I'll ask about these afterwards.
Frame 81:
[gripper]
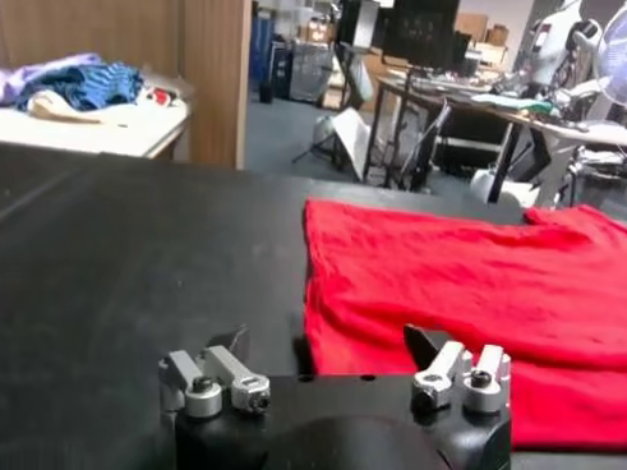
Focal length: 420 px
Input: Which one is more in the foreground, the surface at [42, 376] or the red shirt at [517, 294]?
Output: The surface at [42, 376].
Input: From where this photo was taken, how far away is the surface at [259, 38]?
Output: About 686.9 cm.
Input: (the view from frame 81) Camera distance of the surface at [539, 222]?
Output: Estimated at 57.7 cm.
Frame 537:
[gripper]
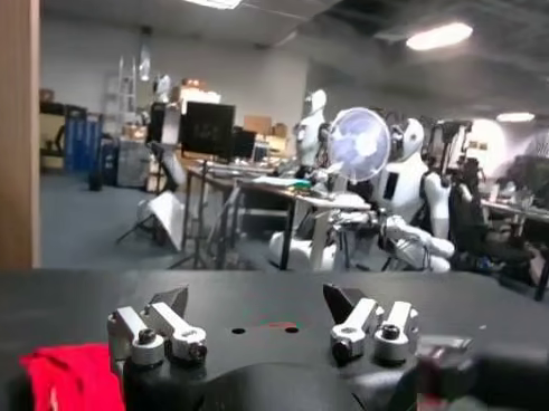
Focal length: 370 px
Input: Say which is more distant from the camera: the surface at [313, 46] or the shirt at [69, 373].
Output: The surface at [313, 46], I'd say.
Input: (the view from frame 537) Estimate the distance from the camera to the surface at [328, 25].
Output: Approximately 707.4 cm.
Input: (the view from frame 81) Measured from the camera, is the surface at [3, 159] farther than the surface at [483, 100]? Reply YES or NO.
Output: NO
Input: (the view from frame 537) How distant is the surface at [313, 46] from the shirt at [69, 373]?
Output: Just about 764.7 cm.
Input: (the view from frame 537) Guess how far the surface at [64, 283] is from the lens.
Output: Its depth is about 53.5 cm.
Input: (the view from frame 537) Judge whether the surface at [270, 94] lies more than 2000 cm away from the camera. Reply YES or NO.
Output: NO
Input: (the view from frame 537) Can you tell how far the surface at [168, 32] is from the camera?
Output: 683.4 cm, roughly.
